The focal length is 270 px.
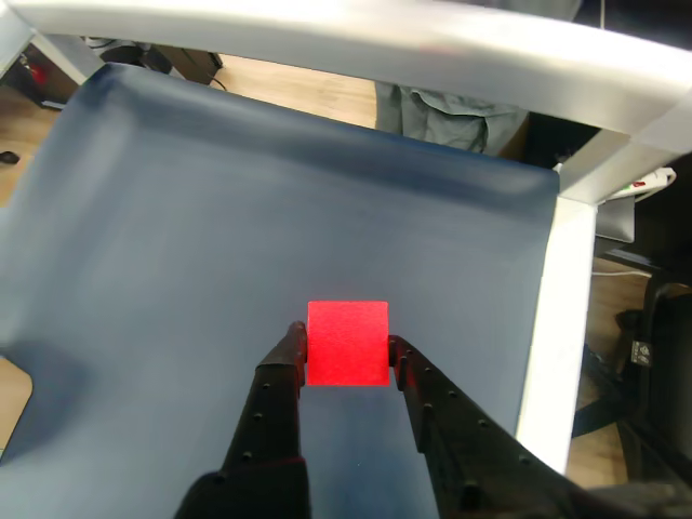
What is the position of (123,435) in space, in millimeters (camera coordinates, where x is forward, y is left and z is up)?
(186, 152, -124)

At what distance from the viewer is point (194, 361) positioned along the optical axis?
19.4cm

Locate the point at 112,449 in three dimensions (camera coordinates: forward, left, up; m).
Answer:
(0.185, 0.159, -0.134)

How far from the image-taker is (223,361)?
7.59 inches

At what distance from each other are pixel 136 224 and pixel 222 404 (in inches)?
6.25

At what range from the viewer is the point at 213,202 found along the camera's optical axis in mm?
219

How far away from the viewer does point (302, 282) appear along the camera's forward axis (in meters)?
0.201

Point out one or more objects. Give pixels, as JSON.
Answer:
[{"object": "red cube", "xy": [346, 343]}]

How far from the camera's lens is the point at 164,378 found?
19.3 centimetres

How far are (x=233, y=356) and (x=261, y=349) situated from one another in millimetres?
21

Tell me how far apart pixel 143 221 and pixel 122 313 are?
0.074 metres

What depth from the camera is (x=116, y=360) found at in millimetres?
197

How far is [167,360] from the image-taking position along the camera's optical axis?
0.639 feet

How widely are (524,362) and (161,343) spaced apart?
26.0 cm

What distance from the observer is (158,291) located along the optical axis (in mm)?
206
